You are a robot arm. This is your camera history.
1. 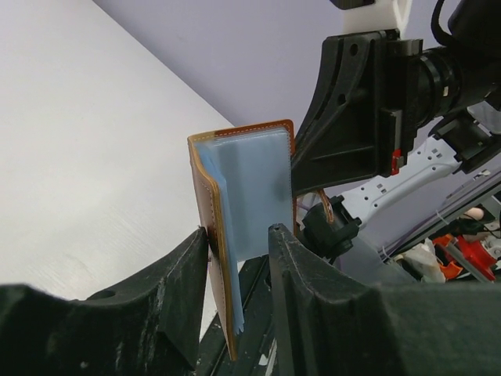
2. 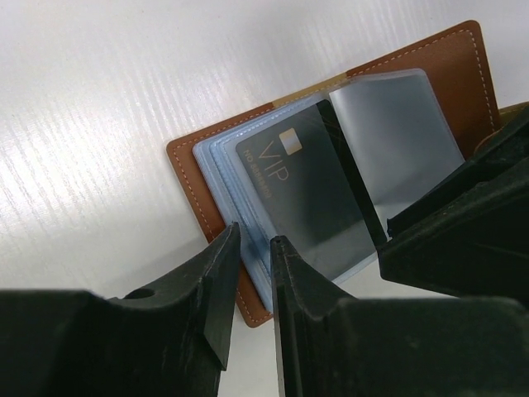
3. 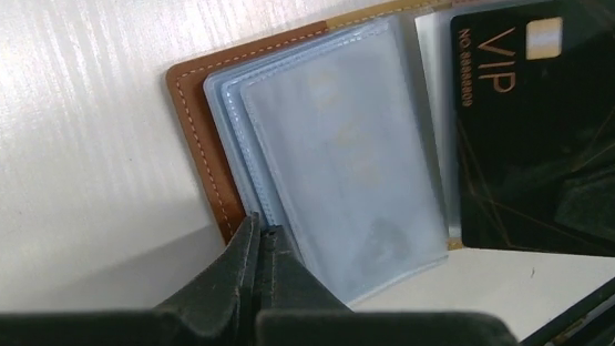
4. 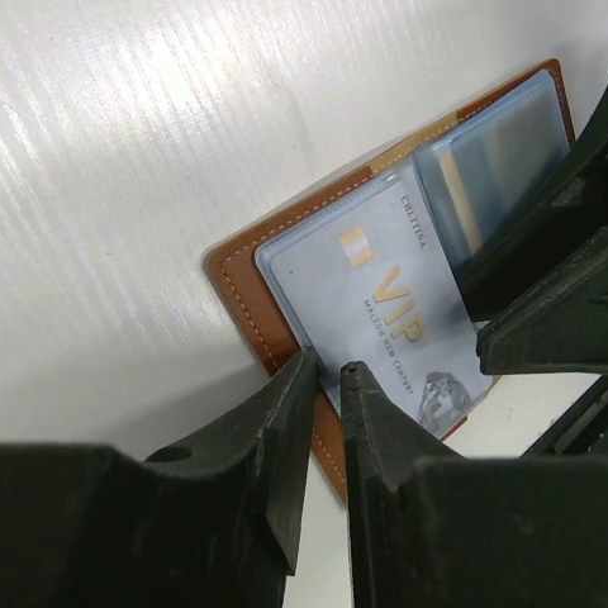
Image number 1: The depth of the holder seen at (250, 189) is 21 centimetres.
